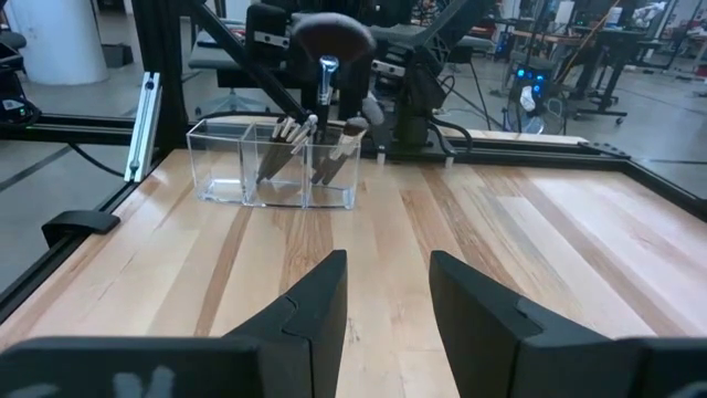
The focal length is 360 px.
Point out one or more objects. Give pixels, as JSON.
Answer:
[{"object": "clear tray", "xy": [274, 165]}]

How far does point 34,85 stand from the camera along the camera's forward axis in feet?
10.793

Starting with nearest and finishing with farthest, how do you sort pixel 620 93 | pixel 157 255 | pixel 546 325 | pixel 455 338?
1. pixel 546 325
2. pixel 455 338
3. pixel 157 255
4. pixel 620 93

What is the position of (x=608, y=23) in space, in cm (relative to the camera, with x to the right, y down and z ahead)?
(268.3, -187.7, 376.3)

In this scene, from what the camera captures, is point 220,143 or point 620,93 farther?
point 620,93

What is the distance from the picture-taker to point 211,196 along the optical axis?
409mm

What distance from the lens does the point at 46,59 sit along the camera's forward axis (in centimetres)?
317.2

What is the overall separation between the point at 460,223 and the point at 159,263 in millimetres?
307

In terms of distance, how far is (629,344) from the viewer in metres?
0.038

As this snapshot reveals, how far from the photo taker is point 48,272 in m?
0.287

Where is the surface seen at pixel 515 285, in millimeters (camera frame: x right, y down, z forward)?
(146, 77, 325)

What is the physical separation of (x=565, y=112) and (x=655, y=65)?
1939 mm

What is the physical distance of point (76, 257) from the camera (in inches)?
12.04

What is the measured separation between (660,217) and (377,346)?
44.5 centimetres

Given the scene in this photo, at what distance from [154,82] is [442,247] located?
1.358 ft

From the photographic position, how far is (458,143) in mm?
590

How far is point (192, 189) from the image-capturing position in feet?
1.393

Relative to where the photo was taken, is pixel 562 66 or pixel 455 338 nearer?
pixel 455 338
